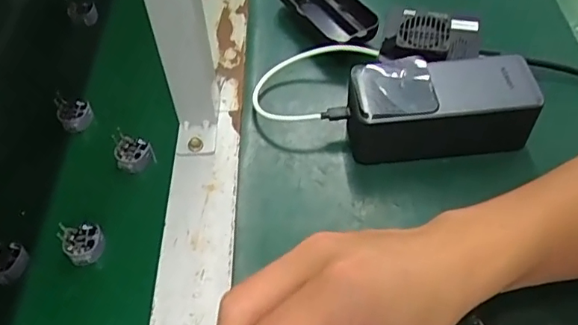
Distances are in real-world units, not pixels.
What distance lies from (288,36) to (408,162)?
17.0 centimetres

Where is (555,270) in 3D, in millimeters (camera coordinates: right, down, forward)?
(146, 59, 295)

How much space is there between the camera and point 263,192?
38.8cm

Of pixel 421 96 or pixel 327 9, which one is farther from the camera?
pixel 327 9

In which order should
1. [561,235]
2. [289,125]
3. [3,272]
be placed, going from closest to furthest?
1. [561,235]
2. [3,272]
3. [289,125]

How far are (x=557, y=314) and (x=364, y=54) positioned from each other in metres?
0.239

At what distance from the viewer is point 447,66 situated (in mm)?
386

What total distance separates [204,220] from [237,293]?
0.138 meters

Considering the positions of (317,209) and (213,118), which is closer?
(317,209)

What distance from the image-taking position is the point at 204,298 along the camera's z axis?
34.5 cm

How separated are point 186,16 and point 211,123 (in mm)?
99

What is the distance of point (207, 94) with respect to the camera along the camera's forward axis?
41.0cm

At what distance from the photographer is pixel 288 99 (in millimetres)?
448

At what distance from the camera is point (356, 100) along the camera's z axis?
38.2 cm

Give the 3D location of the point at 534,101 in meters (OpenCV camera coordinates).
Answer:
(0.168, -0.042, 0.370)

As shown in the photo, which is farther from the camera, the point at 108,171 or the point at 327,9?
the point at 327,9

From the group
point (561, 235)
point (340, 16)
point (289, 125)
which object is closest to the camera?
point (561, 235)

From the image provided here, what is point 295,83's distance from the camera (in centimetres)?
46.1

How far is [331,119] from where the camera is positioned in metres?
0.406

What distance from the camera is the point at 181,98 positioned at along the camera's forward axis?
1.337 ft

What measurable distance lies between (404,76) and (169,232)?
0.197 metres

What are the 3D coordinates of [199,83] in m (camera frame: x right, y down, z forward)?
(-0.067, -0.058, 0.400)
